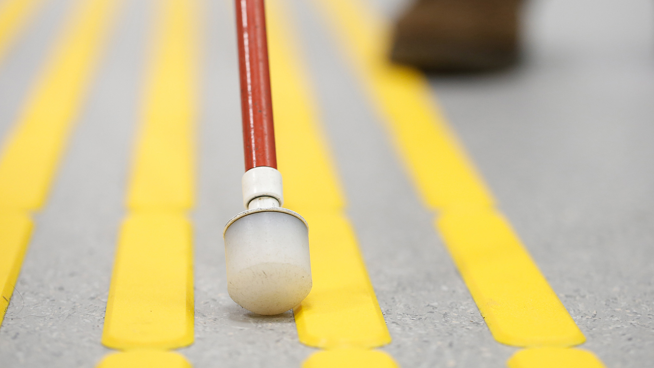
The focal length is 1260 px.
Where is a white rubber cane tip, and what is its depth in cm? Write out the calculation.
Pixel: (268, 261)
Endpoints: (265, 210), (270, 315)
Apparent size = sqrt((270 - 265)**2 + (315 - 210)**2) = 105 px
Actual size ~ 4.1 cm
Depth = focal length * actual size / apparent size = 1260 * 4.1 / 105 = 49.2 cm
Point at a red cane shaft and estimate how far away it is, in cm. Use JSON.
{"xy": [252, 46], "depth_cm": 54.1}
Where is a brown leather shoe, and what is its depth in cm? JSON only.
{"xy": [464, 11], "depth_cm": 91.1}
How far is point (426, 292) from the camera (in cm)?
54.8
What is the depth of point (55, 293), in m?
0.538
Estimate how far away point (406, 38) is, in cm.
91.8
